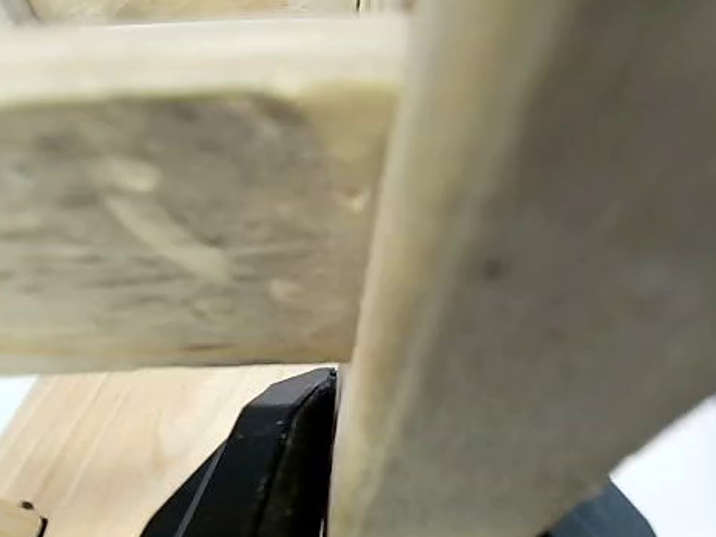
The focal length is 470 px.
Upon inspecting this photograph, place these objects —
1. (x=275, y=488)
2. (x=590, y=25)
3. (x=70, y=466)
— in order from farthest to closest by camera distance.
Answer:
1. (x=70, y=466)
2. (x=275, y=488)
3. (x=590, y=25)

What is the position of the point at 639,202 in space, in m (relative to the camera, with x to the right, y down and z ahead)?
(0.017, -0.004, 0.027)

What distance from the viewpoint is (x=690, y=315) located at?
0.032 m

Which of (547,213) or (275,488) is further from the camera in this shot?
(275,488)

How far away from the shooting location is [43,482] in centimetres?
19.3

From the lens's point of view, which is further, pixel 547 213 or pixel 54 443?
pixel 54 443

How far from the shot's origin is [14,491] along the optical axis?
19.0cm

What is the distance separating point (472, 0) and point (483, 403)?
0.028 meters

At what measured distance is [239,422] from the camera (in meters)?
0.067

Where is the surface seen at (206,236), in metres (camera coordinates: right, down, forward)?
(-0.012, -0.002, 0.041)

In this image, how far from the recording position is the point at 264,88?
0.034 metres

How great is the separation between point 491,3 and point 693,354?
2.8 cm

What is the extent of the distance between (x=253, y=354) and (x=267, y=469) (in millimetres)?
20

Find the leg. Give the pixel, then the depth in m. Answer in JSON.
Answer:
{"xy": [582, 249], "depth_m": 0.028}

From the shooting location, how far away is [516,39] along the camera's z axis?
27mm

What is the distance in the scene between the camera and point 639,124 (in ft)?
0.085

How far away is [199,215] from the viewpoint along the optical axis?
0.040m
